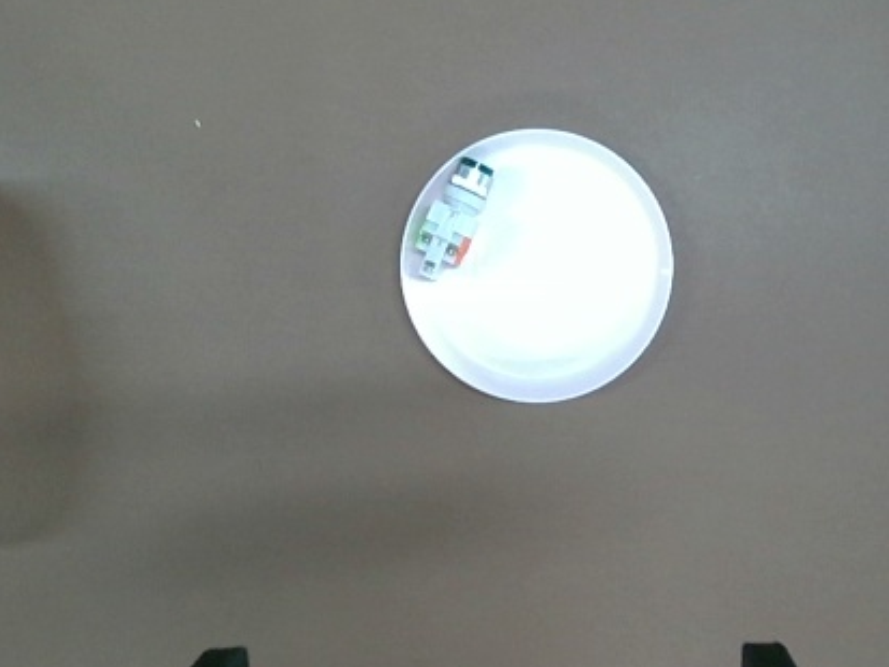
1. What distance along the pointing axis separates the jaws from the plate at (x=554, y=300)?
42.5 centimeters
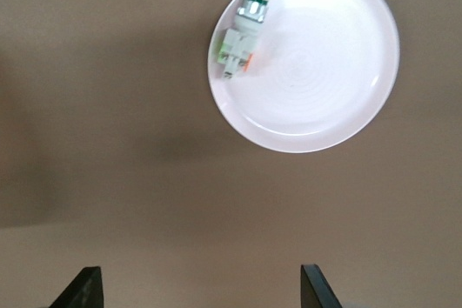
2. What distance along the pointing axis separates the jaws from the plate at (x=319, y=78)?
20.0 centimeters
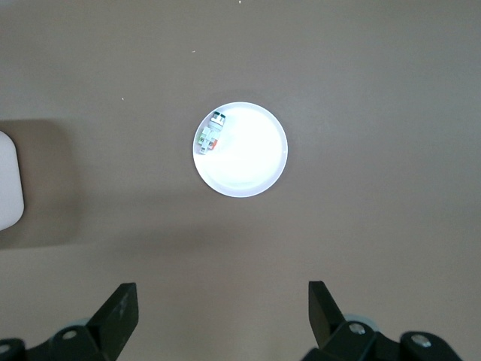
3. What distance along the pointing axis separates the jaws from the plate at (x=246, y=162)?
42.7 centimeters
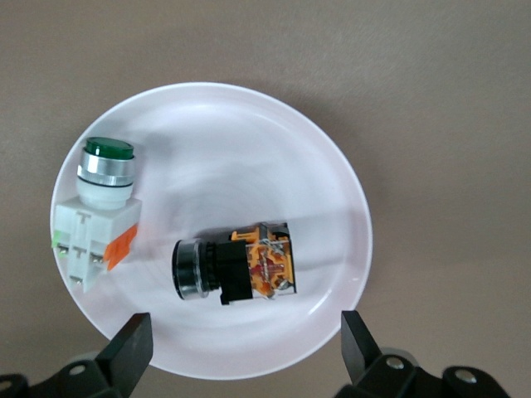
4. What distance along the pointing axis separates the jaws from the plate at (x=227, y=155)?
3.1 centimeters
